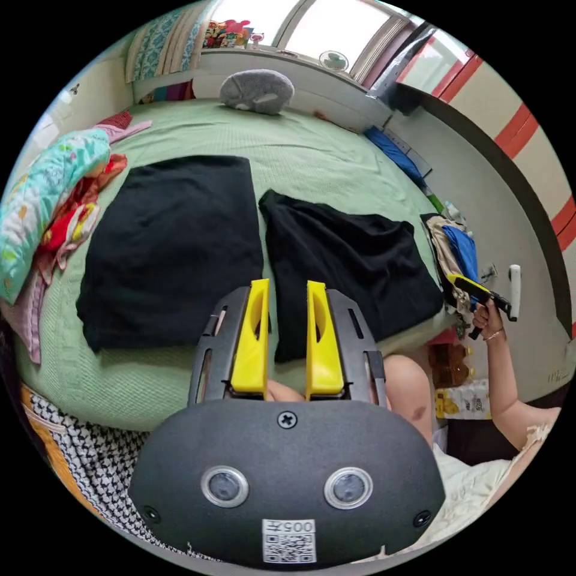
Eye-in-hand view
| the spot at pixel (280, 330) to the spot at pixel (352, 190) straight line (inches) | 21.3 |
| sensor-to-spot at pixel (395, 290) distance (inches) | 15.2 |
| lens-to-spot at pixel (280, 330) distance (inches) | 11.0 |
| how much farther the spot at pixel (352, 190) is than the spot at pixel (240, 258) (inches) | 9.8 |
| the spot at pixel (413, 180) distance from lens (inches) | 40.0 |
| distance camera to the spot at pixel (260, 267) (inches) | 10.5 |
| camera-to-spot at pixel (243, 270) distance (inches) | 10.2 |
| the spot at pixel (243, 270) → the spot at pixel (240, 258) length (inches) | 0.9 |
